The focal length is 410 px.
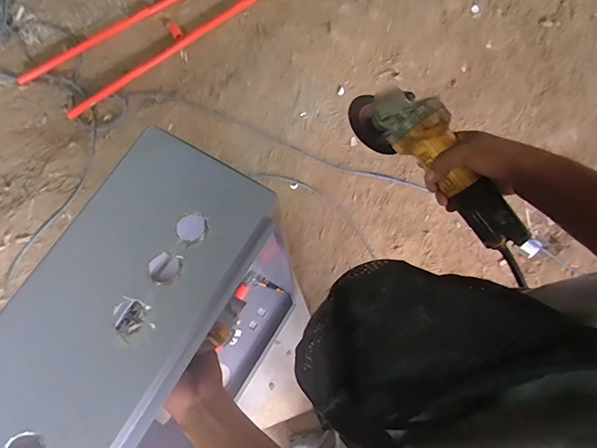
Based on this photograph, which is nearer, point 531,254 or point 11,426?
point 11,426

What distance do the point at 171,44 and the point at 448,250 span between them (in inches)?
57.37

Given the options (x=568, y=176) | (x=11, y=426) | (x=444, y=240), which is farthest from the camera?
(x=444, y=240)

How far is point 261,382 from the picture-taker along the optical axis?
4.612 feet

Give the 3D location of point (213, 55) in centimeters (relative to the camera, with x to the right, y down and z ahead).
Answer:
(-36.2, -71.4, 172.9)

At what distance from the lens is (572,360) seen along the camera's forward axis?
0.794 ft

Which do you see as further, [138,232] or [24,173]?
[24,173]

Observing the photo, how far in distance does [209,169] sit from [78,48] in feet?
5.499

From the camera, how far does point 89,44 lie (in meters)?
1.785

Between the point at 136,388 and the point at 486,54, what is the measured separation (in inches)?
73.12

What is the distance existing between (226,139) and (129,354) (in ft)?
4.150

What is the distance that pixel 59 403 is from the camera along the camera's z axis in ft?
1.454

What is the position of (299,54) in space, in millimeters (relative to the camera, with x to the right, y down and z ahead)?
(5, -723, 1745)

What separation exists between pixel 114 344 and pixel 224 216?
0.193 meters

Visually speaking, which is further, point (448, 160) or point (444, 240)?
point (444, 240)

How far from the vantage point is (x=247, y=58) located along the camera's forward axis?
5.681ft

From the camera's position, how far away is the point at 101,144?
161.0 centimetres

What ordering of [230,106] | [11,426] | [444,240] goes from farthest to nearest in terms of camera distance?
[230,106], [444,240], [11,426]

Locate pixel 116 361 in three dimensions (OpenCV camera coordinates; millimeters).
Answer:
(-203, 154, 456)

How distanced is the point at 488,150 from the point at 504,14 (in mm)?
1703

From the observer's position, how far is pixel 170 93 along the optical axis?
1.667 meters

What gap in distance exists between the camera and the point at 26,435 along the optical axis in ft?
1.418

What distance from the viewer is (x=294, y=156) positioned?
1.581 m
